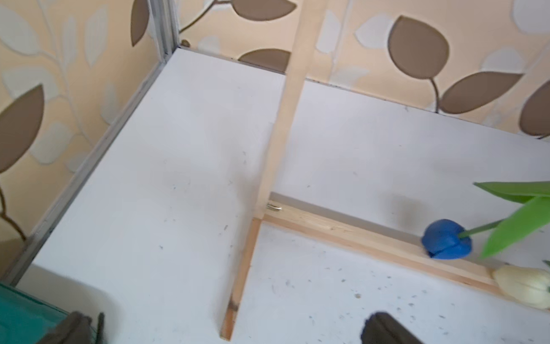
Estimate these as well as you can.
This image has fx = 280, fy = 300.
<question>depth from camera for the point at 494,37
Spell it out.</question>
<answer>forty-four centimetres</answer>
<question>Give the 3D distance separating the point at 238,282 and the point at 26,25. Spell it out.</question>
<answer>thirty-four centimetres</answer>
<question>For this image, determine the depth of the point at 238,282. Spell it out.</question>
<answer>thirty centimetres</answer>
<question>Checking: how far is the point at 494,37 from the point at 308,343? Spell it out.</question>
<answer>forty-five centimetres</answer>
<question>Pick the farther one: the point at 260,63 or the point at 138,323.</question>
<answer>the point at 260,63</answer>
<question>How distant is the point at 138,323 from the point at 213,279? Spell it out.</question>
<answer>nine centimetres</answer>
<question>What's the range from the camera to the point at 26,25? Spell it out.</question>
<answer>twenty-six centimetres</answer>
